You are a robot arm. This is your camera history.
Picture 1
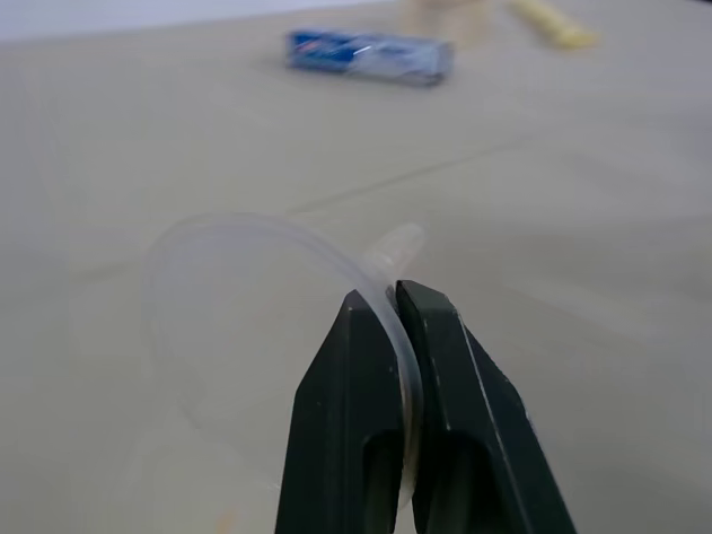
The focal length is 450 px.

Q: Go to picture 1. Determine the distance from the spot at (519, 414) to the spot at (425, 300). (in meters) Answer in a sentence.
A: The direct distance between the spot at (519, 414) and the spot at (425, 300) works out to 0.024 m.
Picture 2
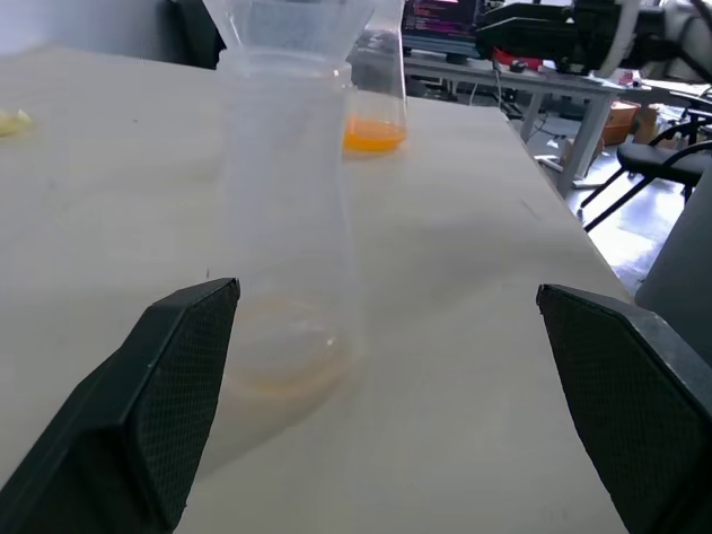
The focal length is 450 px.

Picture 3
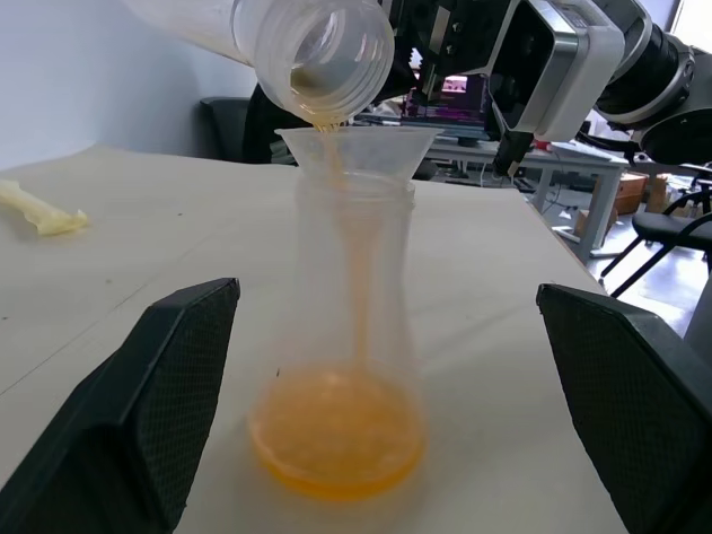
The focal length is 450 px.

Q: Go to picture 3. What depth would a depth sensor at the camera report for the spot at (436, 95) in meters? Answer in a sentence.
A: The spot at (436, 95) is at a depth of 0.200 m.
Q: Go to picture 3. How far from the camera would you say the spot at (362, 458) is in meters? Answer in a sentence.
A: Seen from the camera, the spot at (362, 458) lies at a depth of 0.201 m.
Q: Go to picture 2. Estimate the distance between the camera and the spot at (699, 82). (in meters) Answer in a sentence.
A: Seen from the camera, the spot at (699, 82) lies at a depth of 0.329 m.
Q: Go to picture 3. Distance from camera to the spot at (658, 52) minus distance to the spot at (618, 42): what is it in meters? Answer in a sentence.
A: The camera's distance to the spot at (658, 52) is greater than its distance to the spot at (618, 42) by 0.111 m.
